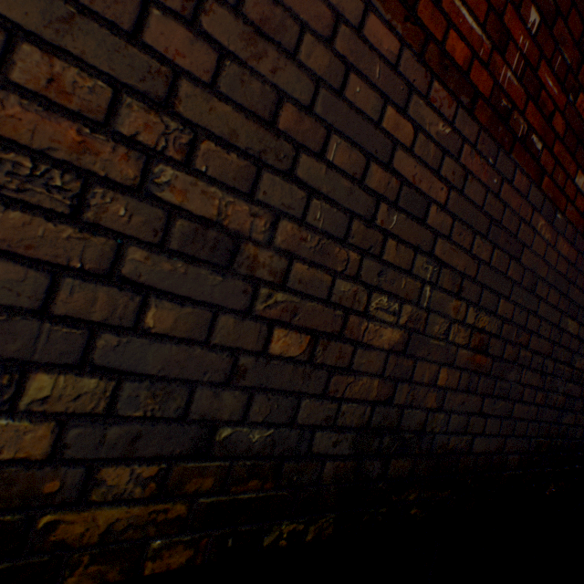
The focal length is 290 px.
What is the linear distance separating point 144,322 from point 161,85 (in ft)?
1.62

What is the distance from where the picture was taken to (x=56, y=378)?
1.84ft

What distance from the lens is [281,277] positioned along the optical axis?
78cm

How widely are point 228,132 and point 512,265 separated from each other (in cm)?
139

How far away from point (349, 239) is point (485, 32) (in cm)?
97

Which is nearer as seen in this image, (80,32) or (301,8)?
(80,32)

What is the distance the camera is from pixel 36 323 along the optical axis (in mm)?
540

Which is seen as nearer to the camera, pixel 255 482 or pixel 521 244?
pixel 255 482

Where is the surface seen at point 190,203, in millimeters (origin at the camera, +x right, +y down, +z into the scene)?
(-226, -198, 649)

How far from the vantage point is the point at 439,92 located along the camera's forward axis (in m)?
1.00

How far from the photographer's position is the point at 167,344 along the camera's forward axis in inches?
25.8

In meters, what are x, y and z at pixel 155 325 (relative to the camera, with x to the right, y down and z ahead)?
(-0.30, 0.07, 0.64)

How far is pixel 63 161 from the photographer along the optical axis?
535mm

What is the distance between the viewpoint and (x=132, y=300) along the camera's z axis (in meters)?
0.61

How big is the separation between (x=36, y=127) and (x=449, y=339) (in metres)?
1.36

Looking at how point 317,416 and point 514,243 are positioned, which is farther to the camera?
point 514,243

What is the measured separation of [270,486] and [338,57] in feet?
3.94

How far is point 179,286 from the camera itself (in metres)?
0.65

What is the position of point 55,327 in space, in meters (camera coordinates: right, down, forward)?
(-0.45, 0.07, 0.55)

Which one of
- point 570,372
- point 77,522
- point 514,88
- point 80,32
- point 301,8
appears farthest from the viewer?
point 570,372

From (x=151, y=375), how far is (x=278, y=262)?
0.40m

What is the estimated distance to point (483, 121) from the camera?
3.71 ft

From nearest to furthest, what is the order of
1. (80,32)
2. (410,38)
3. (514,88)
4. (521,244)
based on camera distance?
(80,32)
(410,38)
(514,88)
(521,244)
